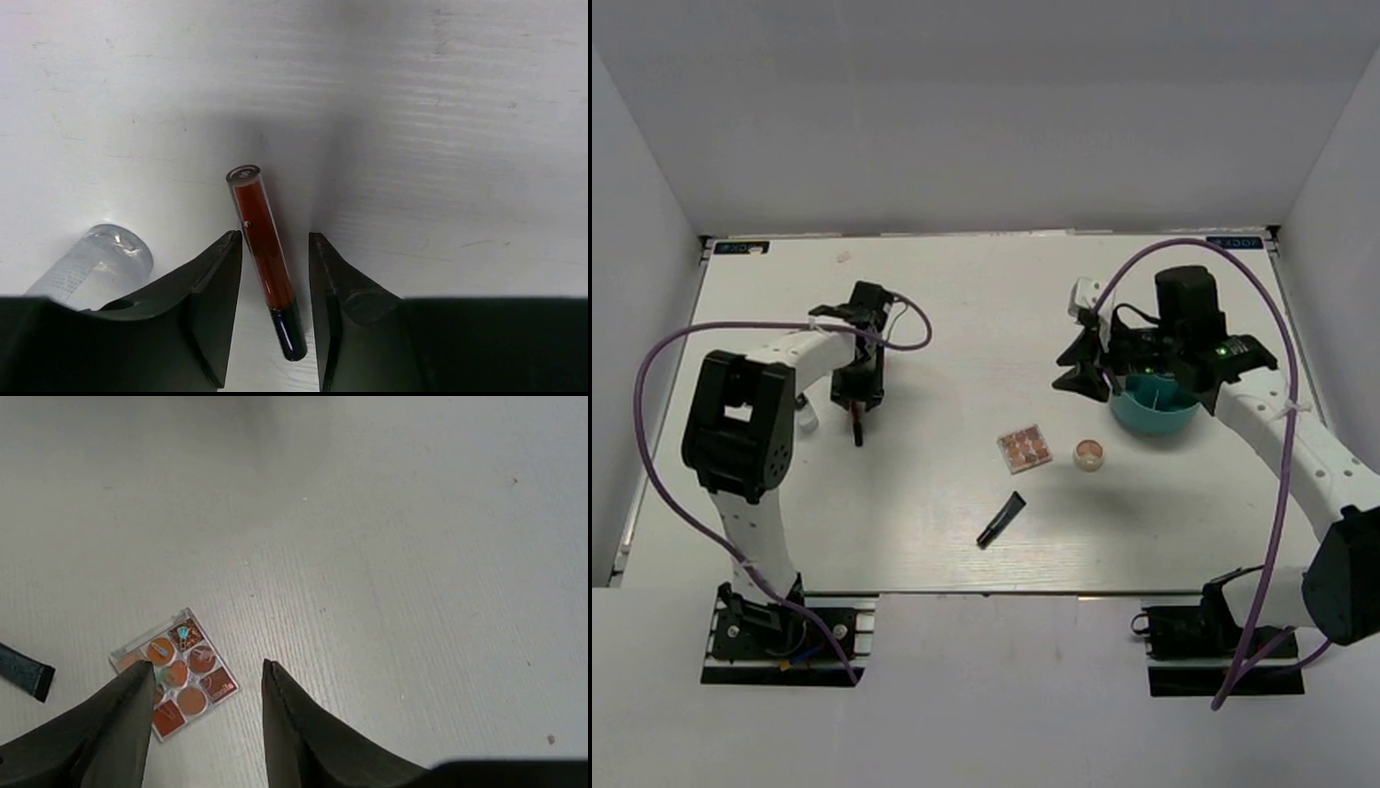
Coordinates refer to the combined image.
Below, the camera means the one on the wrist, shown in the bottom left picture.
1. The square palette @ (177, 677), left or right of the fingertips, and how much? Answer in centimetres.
3 to the left
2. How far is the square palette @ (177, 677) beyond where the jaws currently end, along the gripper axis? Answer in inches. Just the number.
4
